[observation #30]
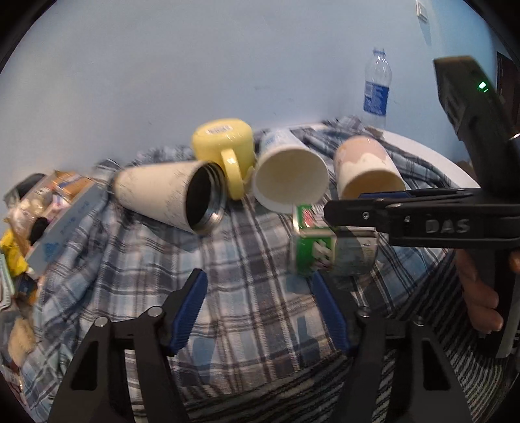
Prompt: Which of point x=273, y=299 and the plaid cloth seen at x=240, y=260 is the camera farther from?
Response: plaid cloth seen at x=240, y=260

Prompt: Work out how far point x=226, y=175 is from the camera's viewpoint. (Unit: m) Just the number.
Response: 0.233

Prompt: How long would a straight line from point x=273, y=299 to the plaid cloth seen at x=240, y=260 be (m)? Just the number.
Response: 0.056

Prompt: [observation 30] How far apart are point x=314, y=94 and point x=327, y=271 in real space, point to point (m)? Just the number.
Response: 0.469

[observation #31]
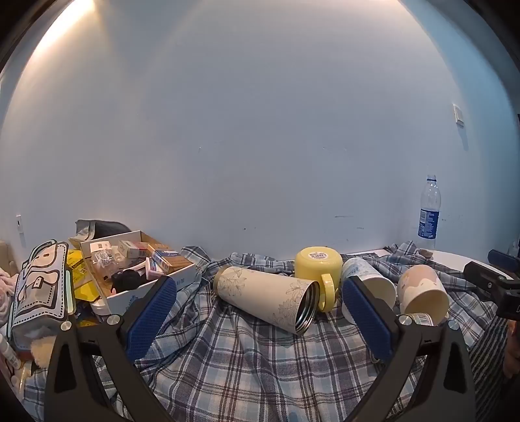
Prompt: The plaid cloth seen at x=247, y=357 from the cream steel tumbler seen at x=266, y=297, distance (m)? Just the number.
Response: 0.090

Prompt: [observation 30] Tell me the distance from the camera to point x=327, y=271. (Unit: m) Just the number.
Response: 0.160

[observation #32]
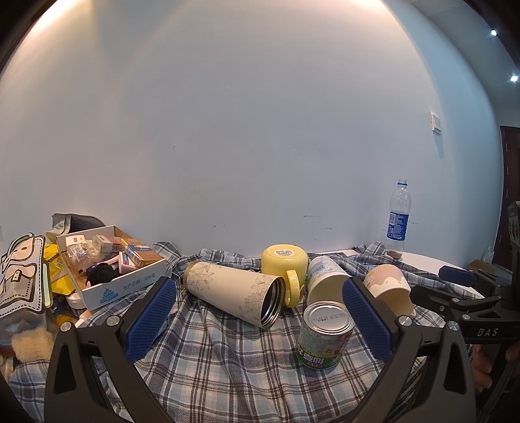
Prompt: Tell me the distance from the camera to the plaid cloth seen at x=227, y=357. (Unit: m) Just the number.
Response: 0.200

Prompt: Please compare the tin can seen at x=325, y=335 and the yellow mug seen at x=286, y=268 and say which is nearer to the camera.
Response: tin can

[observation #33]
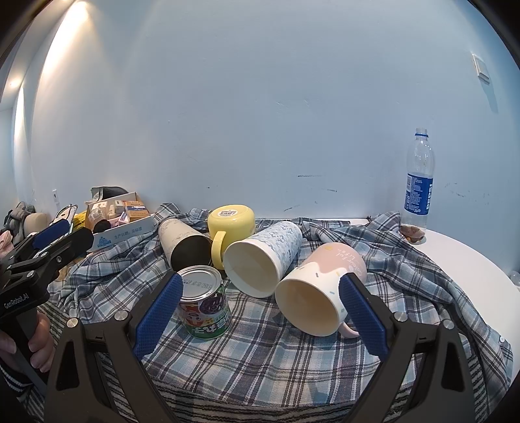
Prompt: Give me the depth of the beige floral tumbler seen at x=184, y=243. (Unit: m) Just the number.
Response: 0.308

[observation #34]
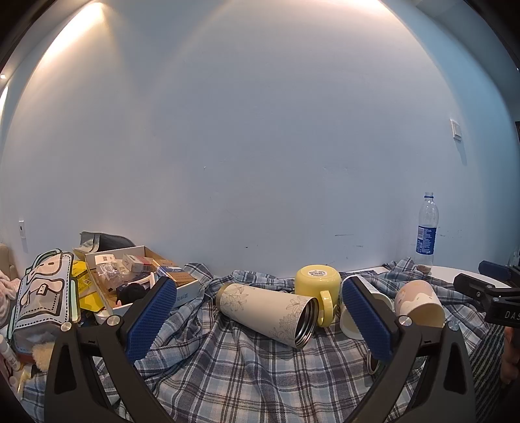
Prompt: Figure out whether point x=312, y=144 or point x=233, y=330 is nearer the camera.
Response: point x=233, y=330

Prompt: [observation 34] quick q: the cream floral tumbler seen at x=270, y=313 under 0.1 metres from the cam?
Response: no

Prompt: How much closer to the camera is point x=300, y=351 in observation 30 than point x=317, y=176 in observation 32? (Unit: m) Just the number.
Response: 0.398

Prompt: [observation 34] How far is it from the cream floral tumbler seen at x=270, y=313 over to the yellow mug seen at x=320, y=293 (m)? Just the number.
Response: 0.091

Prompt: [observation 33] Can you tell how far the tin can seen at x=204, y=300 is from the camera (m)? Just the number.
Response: 0.188

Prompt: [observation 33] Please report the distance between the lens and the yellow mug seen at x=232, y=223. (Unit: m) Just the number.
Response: 0.322

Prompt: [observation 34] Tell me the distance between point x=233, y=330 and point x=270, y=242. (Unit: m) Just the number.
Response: 0.266

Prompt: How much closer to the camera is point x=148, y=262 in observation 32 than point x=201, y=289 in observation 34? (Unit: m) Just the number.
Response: 0.064

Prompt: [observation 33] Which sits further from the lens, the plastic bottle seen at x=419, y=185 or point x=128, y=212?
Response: point x=128, y=212

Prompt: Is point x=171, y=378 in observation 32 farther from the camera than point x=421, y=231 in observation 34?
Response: no

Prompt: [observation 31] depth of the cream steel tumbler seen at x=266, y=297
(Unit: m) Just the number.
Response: 0.266

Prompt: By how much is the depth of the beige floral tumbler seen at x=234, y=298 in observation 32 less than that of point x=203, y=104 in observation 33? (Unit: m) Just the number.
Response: 0.179

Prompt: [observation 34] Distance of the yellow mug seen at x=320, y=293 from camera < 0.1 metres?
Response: no

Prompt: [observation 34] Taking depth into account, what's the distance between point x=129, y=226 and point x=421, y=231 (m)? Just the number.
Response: 0.835

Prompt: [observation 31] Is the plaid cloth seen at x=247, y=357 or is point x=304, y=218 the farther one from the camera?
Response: point x=304, y=218

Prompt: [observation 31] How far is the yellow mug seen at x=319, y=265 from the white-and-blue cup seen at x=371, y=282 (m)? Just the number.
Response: 0.089

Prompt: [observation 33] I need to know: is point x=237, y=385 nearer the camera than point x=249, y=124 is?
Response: yes

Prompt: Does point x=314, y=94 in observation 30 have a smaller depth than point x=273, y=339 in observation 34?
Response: no

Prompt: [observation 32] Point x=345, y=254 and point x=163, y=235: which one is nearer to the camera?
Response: point x=163, y=235

